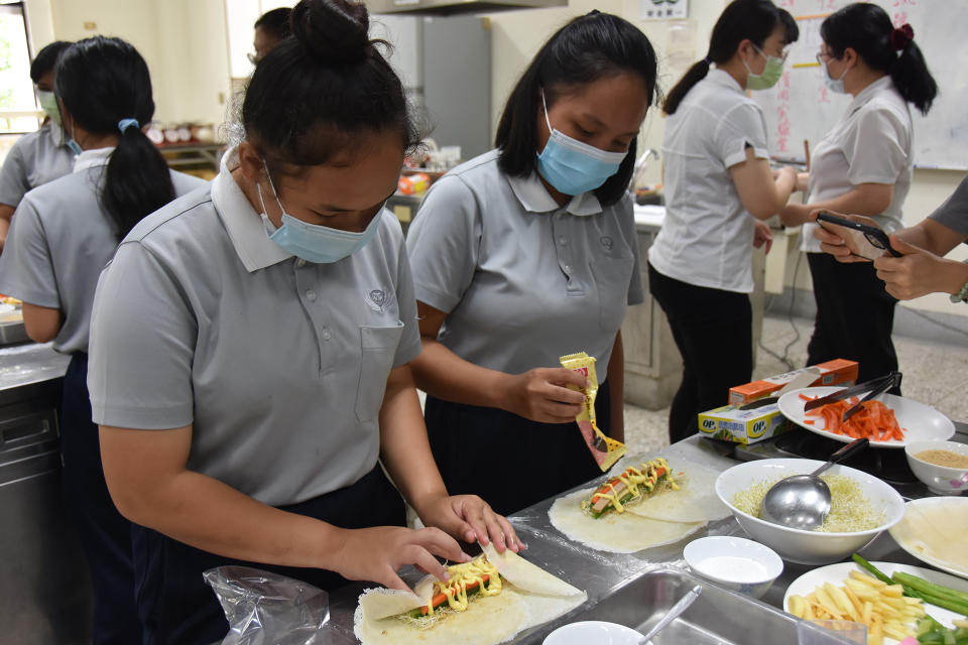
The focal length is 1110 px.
Operator: Measure the width of the student wearing blue face mask seen at <532, 269> from the image. Tell me briefly.
Robot: Something like 1.2 feet.
Operator: The plate of carrot sticks seen at <866, 420> vs the white ceramic bowl seen at <801, 537>: which is larger in real life? Tell me briefly.
Robot: bigger is the plate of carrot sticks
Operator: Guess how far the plate of carrot sticks seen at <866, 420> is from the lens. Tell me briefly.
Robot: 5.5 feet from the camera.
Operator: Which of the student wearing blue face mask seen at <532, 269> and the white ceramic bowl seen at <801, 537> is the camera farther from? Tell me briefly.
Robot: I'd go with the student wearing blue face mask.
Operator: distance from the black trousers seen at <510, 452> to the orange cardboard box seen at <780, 380>? Tell me briefly.
Robot: Straight line: 1.5 feet.
Operator: How far into the scene is the orange cardboard box, counting from the camera? Tell me briefly.
Robot: Looks like 6.1 feet.
